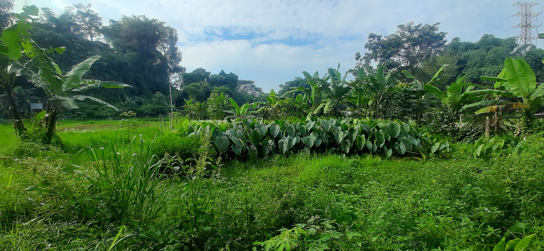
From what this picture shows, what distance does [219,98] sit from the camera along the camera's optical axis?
8609 millimetres

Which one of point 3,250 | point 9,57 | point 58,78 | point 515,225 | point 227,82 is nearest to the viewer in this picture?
point 3,250

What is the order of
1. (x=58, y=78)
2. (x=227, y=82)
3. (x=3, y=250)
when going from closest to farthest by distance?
1. (x=3, y=250)
2. (x=58, y=78)
3. (x=227, y=82)

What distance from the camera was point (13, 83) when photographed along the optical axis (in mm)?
3807

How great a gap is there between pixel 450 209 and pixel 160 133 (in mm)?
4524

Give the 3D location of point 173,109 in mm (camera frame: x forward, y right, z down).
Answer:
(15516, -6641, -1080)

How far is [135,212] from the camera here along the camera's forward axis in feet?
5.61

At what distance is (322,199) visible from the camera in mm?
2262

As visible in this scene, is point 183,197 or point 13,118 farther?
point 13,118

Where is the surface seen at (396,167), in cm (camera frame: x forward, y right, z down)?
(379, 206, 70)

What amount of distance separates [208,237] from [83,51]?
67.6 ft

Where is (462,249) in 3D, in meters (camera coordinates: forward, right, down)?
(1.37, 1.14, 0.74)

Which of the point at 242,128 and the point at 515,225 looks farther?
the point at 242,128

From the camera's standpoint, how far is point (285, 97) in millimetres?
9219

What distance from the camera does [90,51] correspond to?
17047 mm

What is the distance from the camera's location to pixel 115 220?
1.61 metres

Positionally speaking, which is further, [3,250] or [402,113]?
[402,113]

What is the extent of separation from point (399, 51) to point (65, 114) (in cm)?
2490

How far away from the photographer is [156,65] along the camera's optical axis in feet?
88.3

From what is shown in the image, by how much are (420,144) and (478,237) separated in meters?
3.80

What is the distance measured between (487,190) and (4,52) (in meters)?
5.77

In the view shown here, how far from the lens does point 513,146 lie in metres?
3.28

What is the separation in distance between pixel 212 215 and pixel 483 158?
353cm
